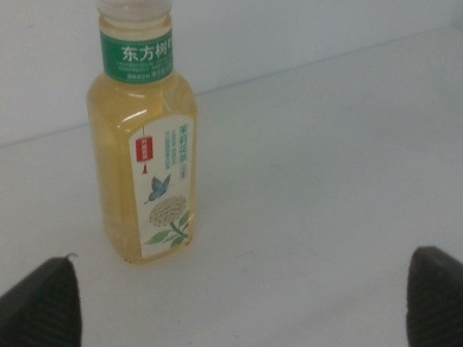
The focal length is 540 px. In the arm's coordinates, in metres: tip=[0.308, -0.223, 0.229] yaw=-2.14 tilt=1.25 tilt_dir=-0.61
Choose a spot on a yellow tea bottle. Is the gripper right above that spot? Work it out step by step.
Yellow tea bottle: at (144, 132)
Where the gripper would land: below the picture
Error right in the picture: about -0.041 m
Error up in the picture: about 0.183 m
Picture right, in the arm's axes = (cos(yaw), sin(yaw)) = (cos(-2.14), sin(-2.14)) = (-0.539, -0.842)
Picture up, in the arm's axes = (-sin(yaw), cos(yaw)) = (0.842, -0.539)
Move = error right * picture right + error up * picture up = -0.041 * (-0.539, -0.842) + 0.183 * (0.842, -0.539) = (0.176, -0.064) m
Goal = tip + move = (0.308, -0.223) + (0.176, -0.064) = (0.484, -0.287) m
Distance to move = sqrt(0.176^2 + (-0.064)^2) = 0.187 m
Lined up (within 0.02 m)? 0.187 >= 0.02, so no
